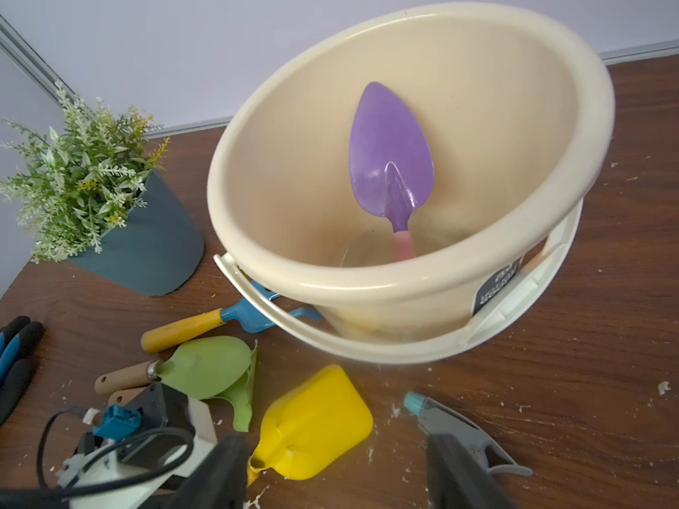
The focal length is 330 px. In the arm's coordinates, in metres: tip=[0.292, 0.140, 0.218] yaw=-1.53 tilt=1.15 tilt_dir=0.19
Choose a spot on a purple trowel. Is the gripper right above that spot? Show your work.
Purple trowel: at (390, 152)
Spot straight below the gripper: (409, 508)
Error right in the picture: about 0.035 m (measured in the arm's xy plane; from this camera angle, the point appears left of the landing spot)
Error up in the picture: about 0.218 m
Picture right, in the arm's axes = (cos(yaw), sin(yaw)) = (cos(-1.53), sin(-1.53)) = (0.041, -0.999)
Picture up, in the arm's axes = (-sin(yaw), cos(yaw)) = (0.999, 0.041)
Move = error right * picture right + error up * picture up = 0.035 * (0.041, -0.999) + 0.218 * (0.999, 0.041) = (0.219, -0.026) m
New position = tip + move = (0.292, 0.140) + (0.219, -0.026) = (0.511, 0.114) m
Distance to move = sqrt(0.219^2 + (-0.026)^2) = 0.221 m
Lined up (within 0.02 m)? 0.221 >= 0.02, so no
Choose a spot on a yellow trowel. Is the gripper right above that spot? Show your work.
Yellow trowel: at (317, 421)
Spot straight below the gripper: (409, 508)
Error right in the picture: about -0.061 m
Error up in the picture: about 0.055 m
Picture right, in the arm's axes = (cos(yaw), sin(yaw)) = (cos(-1.53), sin(-1.53)) = (0.041, -0.999)
Picture up, in the arm's axes = (-sin(yaw), cos(yaw)) = (0.999, 0.041)
Move = error right * picture right + error up * picture up = -0.061 * (0.041, -0.999) + 0.055 * (0.999, 0.041) = (0.052, 0.063) m
New position = tip + move = (0.292, 0.140) + (0.052, 0.063) = (0.344, 0.203) m
Distance to move = sqrt(0.052^2 + 0.063^2) = 0.082 m
Lined up (within 0.02 m)? 0.082 >= 0.02, so no
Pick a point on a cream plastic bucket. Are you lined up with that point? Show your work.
Cream plastic bucket: at (501, 82)
Spot straight below the gripper: (409, 508)
Error right in the picture: about 0.110 m
Error up in the picture: about 0.200 m
Picture right, in the arm's axes = (cos(yaw), sin(yaw)) = (cos(-1.53), sin(-1.53)) = (0.041, -0.999)
Picture up, in the arm's axes = (-sin(yaw), cos(yaw)) = (0.999, 0.041)
Move = error right * picture right + error up * picture up = 0.110 * (0.041, -0.999) + 0.200 * (0.999, 0.041) = (0.204, -0.102) m
New position = tip + move = (0.292, 0.140) + (0.204, -0.102) = (0.496, 0.038) m
Distance to move = sqrt(0.204^2 + (-0.102)^2) = 0.228 m
Lined up (within 0.02 m)? 0.228 >= 0.02, so no
